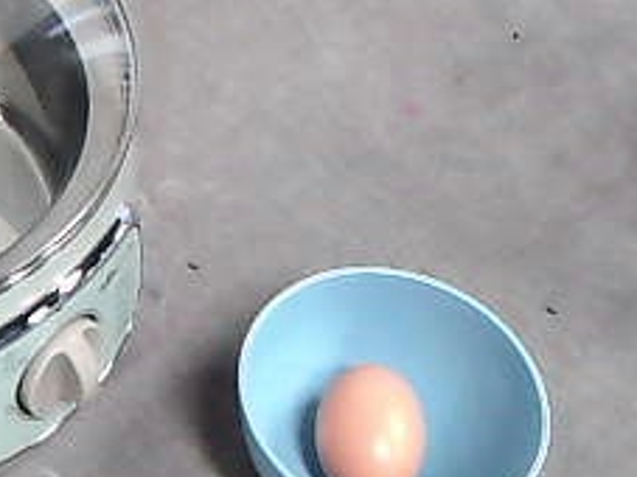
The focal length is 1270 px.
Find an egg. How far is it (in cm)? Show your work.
Pixel: (371, 433)
Edges: (315, 436), (425, 436)
Apparent size = 425 - 315 = 110 px
Actual size ~ 4.2 cm
Distance = focal length * actual size / apparent size = 1270 * 4.2 / 110 = 48.5 cm
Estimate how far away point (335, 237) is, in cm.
59.8
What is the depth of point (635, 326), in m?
0.581
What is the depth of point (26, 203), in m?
0.535
